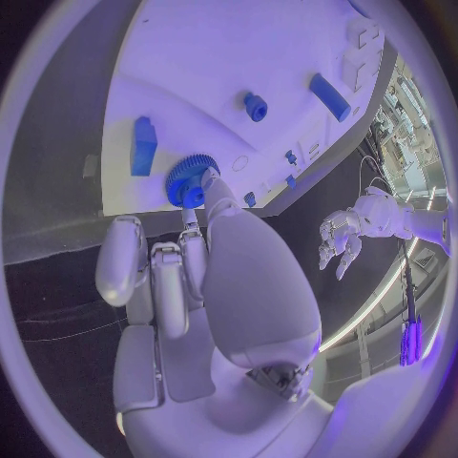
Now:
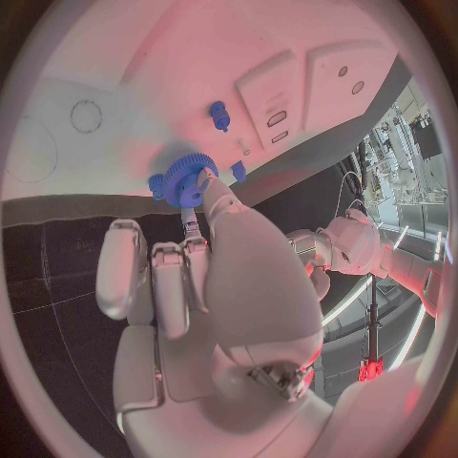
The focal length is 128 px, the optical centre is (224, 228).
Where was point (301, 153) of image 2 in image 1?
[326, 156]
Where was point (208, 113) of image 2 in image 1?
[284, 155]
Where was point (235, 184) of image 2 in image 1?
[283, 190]
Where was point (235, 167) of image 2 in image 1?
[288, 179]
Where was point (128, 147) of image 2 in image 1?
[246, 177]
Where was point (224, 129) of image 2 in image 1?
[295, 164]
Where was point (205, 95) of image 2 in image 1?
[286, 149]
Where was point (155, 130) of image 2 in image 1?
[261, 167]
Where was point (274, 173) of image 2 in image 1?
[308, 175]
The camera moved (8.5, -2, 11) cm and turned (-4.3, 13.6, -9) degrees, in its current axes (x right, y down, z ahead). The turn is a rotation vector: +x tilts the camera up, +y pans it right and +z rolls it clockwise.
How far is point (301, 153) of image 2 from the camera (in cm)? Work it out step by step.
Match in image 1: (326, 156)
Lens distortion: too large to triangulate
Depth ≈ 23.9 cm
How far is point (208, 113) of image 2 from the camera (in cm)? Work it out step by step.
Match in image 1: (284, 155)
Lens distortion: too large to triangulate
Depth ≈ 9.5 cm
